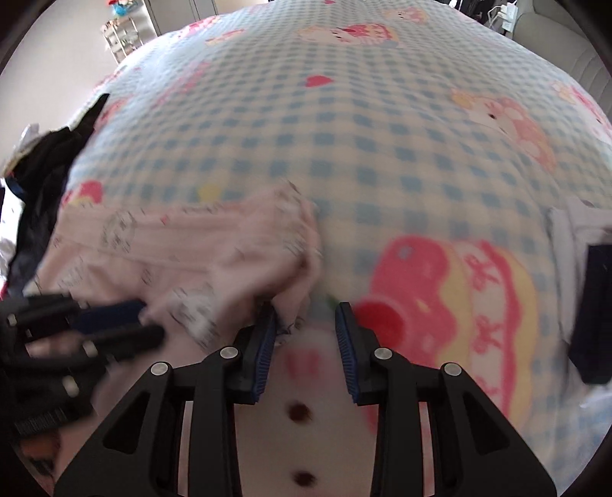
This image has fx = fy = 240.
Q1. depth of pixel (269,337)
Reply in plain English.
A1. The camera is 3.7 in from pixel (269,337).

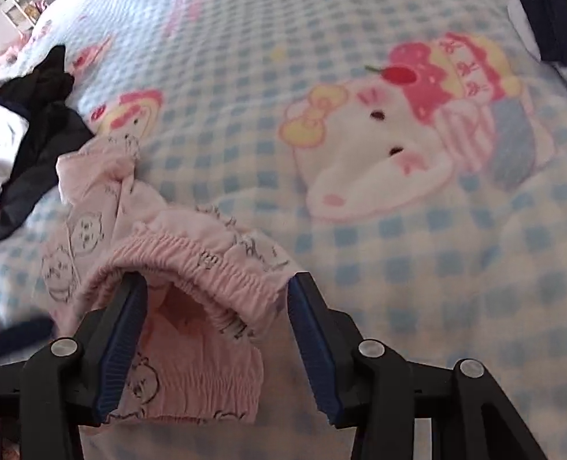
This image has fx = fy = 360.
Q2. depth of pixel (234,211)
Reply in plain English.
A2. The camera is 10.2 in from pixel (234,211).

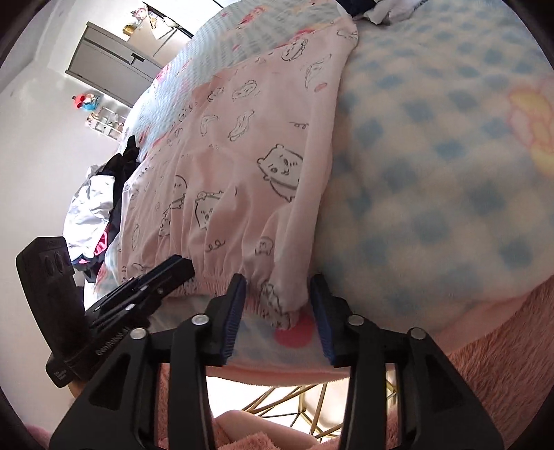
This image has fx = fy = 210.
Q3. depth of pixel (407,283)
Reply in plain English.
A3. The camera is 3.2 in from pixel (407,283).

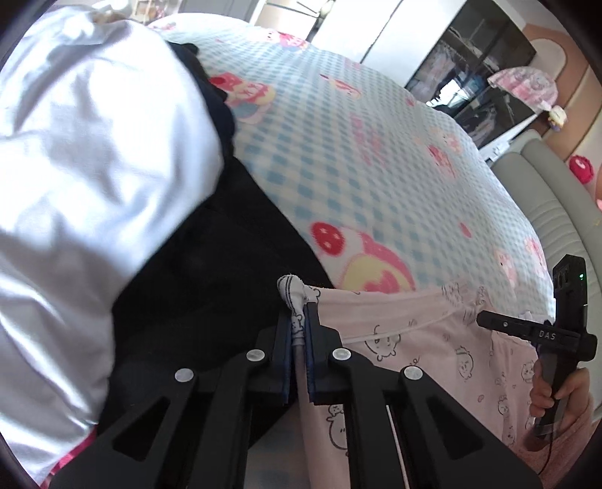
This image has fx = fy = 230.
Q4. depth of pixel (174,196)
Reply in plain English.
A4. The camera is 3.3 in from pixel (174,196).

